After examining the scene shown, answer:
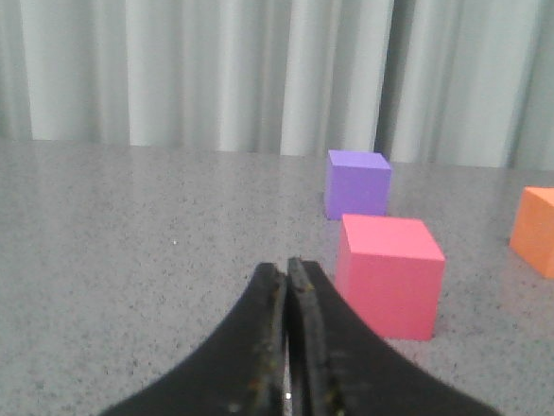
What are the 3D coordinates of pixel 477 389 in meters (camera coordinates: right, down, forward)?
(0.116, 0.104, 0.273)

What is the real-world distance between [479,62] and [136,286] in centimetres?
59.2

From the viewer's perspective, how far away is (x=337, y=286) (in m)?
0.345

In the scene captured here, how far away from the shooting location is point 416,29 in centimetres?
65.2

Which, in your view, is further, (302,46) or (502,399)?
(302,46)

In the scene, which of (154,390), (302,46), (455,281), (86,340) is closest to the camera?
(154,390)

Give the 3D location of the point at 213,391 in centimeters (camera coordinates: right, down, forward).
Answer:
(-0.9, 2.5, 6.4)

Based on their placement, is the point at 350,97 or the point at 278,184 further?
the point at 350,97

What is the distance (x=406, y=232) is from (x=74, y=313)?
230 mm

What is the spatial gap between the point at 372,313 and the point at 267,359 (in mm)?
245

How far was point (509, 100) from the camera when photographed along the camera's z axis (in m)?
0.685

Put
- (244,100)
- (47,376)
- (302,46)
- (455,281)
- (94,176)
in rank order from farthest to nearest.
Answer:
(244,100)
(302,46)
(94,176)
(455,281)
(47,376)

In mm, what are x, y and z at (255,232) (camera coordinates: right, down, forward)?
(-20, 23, 448)

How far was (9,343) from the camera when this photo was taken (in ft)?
0.939

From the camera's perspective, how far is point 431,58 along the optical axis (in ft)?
2.203

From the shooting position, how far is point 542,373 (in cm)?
28.8

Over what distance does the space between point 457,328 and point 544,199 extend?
0.160m

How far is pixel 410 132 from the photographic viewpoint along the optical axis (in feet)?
2.320

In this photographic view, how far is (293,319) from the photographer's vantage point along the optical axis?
0.108 meters

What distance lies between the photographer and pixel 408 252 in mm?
293

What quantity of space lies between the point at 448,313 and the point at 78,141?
597mm

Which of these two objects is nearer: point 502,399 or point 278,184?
point 502,399

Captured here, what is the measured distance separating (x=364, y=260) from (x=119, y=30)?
0.547 metres
